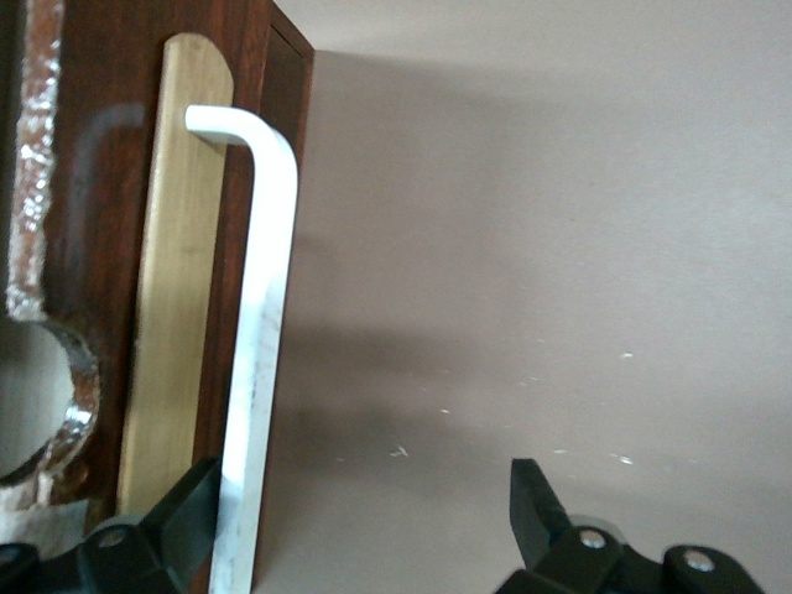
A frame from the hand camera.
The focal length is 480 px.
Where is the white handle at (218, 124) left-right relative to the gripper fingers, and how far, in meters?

0.041 left

